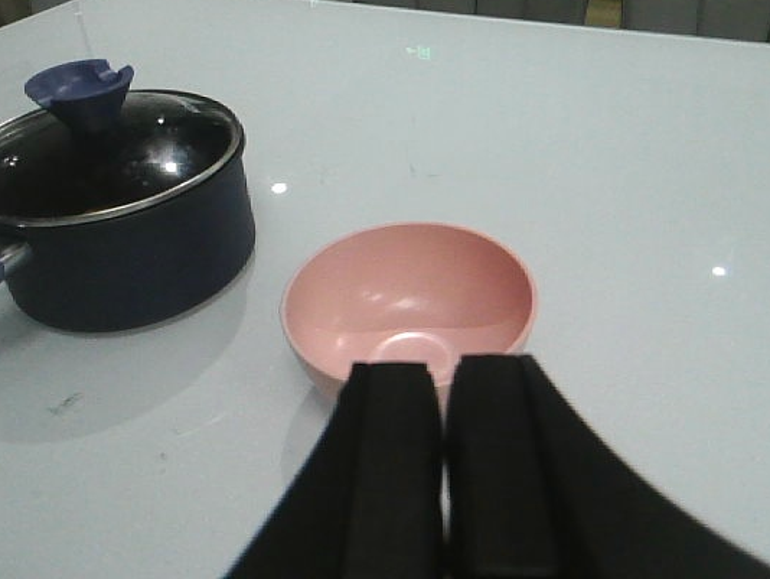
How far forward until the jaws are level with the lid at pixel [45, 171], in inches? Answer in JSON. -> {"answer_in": 12.0}
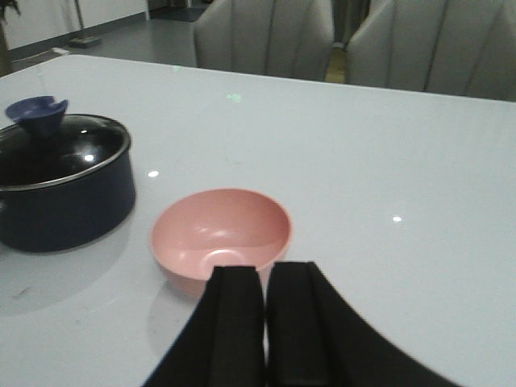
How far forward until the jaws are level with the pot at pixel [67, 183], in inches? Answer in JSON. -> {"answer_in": 10.3}
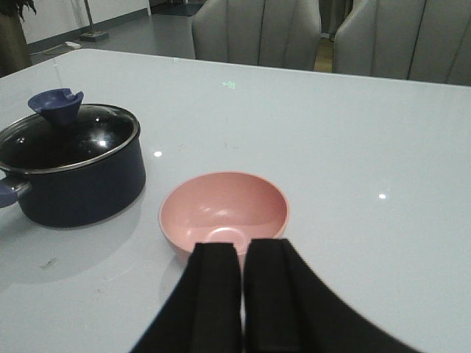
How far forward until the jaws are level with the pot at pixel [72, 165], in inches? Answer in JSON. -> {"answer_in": 10.6}
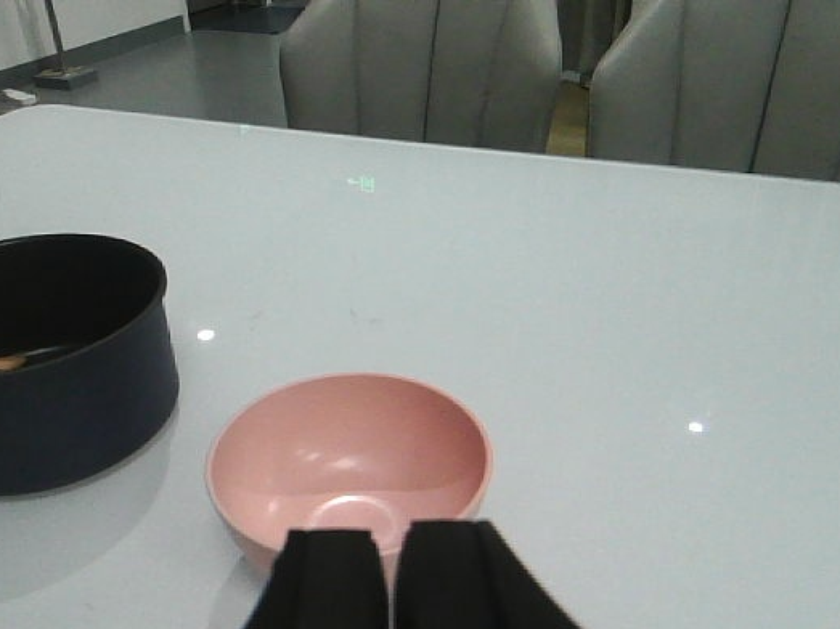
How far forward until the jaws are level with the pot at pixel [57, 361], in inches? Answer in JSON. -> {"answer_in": 10.7}
